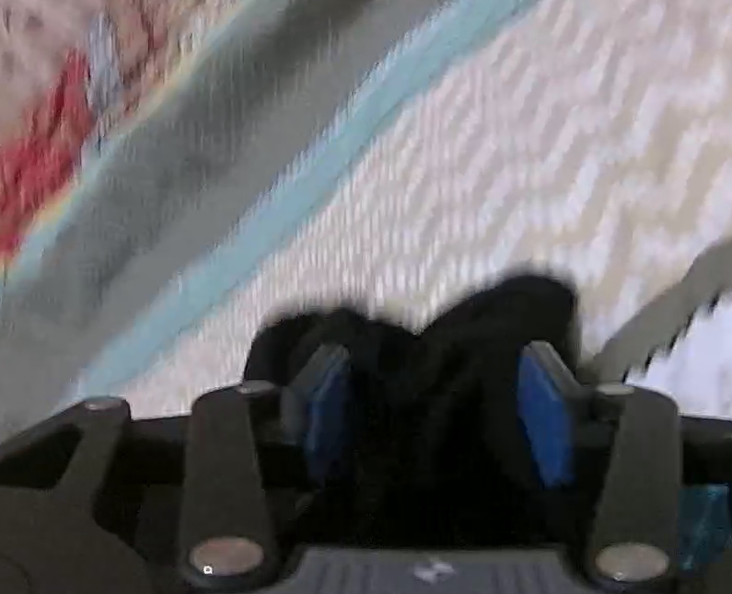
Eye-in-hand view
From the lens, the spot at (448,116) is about 0.404 m away.
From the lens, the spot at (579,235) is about 0.268 m away.
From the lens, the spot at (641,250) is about 0.237 m away.
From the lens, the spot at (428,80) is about 0.453 m away.
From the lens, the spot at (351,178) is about 0.477 m away.
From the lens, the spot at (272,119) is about 0.664 m away.
